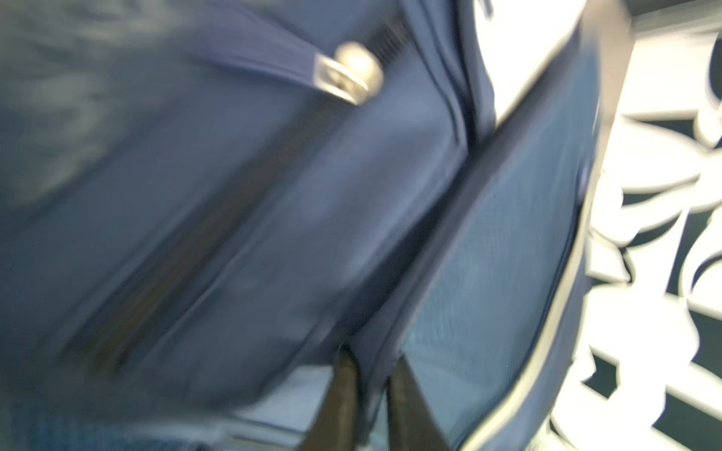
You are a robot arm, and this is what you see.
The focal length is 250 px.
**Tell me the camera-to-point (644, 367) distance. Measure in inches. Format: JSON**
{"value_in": 20.8}

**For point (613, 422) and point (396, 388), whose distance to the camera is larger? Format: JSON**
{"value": "point (613, 422)"}

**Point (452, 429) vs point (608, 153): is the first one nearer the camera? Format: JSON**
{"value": true}

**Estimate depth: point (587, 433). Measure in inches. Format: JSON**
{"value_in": 24.0}

